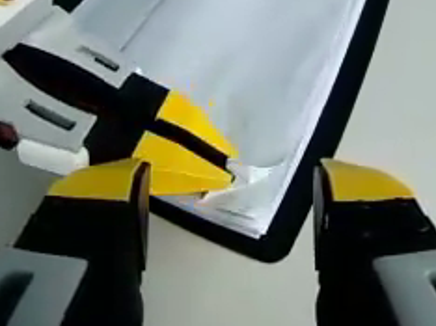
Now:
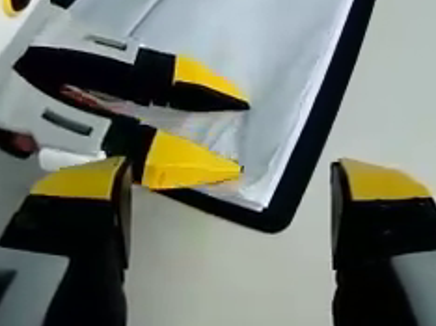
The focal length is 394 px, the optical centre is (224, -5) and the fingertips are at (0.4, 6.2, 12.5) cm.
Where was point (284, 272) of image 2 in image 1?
[282, 305]
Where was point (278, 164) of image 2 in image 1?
[281, 182]
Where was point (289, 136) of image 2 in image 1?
[295, 149]
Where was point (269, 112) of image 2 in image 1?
[273, 121]
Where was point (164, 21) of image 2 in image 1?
[168, 24]
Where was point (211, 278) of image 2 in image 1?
[208, 310]
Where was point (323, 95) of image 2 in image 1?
[333, 100]
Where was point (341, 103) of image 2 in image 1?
[353, 108]
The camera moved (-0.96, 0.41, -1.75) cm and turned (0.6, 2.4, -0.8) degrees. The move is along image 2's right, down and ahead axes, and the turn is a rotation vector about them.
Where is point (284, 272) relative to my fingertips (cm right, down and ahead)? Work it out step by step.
Same point in image 1: (282, 305)
Lens distortion: too large to triangulate
Depth by eye ≈ 13.8 cm
Right of the camera ≈ 2.6 cm
Down from the camera ≈ 12.0 cm
From the fingertips = (right, down, depth) - fingertips = (2.6, 12.0, 13.8) - (0.4, 6.2, 12.5) = (2.2, 5.8, 1.3) cm
Between the fingers? no
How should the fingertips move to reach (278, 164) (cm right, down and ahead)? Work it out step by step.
Same point in image 1: (281, 182)
Lens distortion: too large to triangulate
Depth by eye ≈ 18.0 cm
Right of the camera ≈ 2.7 cm
Down from the camera ≈ 8.3 cm
From the fingertips = (right, down, depth) - fingertips = (2.7, 8.3, 18.0) - (0.4, 6.2, 12.5) = (2.3, 2.1, 5.5) cm
Between the fingers? no
